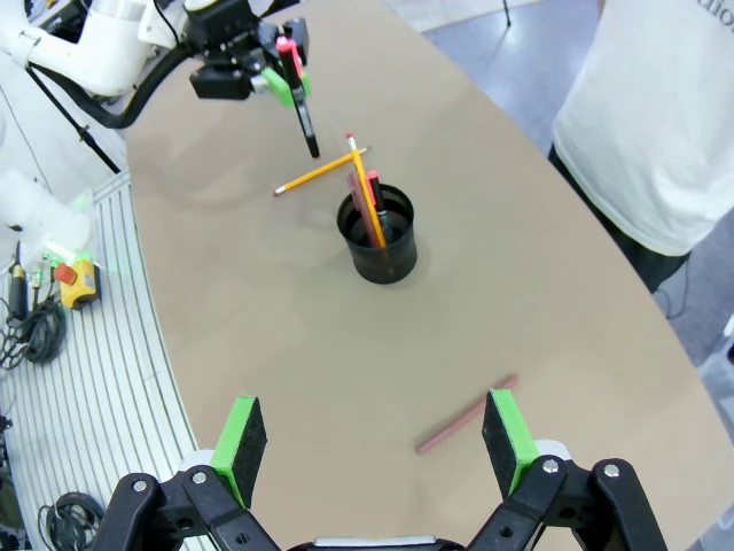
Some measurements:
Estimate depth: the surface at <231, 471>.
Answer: 10.4cm
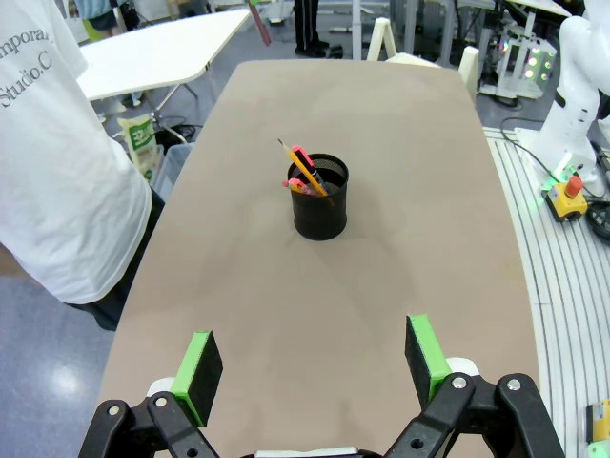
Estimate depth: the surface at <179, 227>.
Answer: 55.3cm
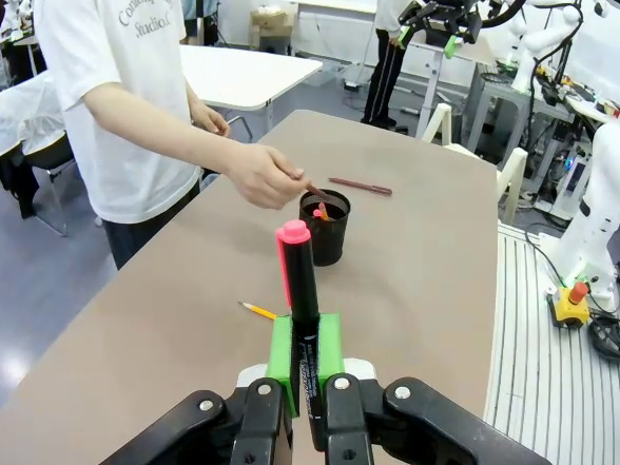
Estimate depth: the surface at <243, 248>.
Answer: 65.5cm
